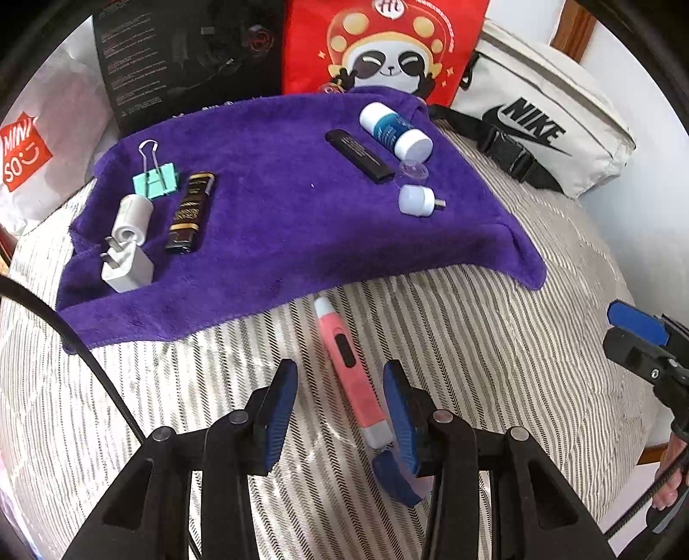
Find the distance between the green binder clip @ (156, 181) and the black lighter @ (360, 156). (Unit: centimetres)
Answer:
17.8
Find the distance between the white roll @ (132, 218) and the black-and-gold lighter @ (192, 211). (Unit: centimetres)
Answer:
4.7
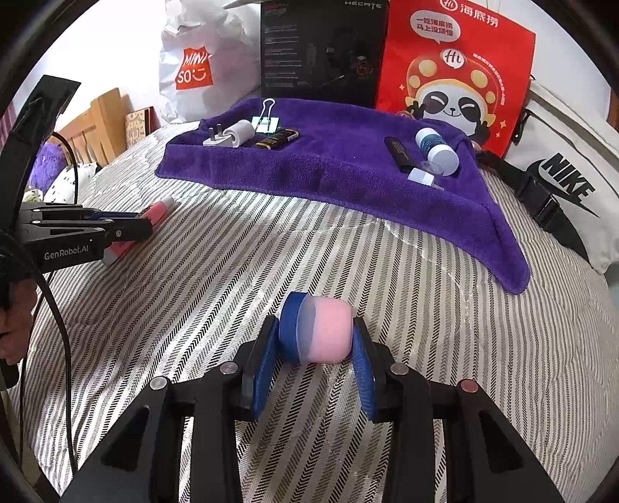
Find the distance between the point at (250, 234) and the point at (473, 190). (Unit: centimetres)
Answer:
20.3
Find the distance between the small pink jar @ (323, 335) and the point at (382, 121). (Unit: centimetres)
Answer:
31.0
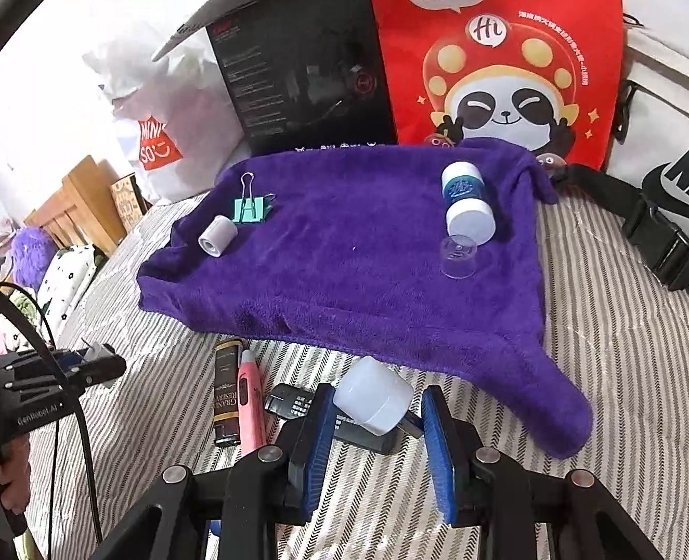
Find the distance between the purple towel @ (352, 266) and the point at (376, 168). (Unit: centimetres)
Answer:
12.6
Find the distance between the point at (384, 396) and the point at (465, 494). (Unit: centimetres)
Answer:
4.7
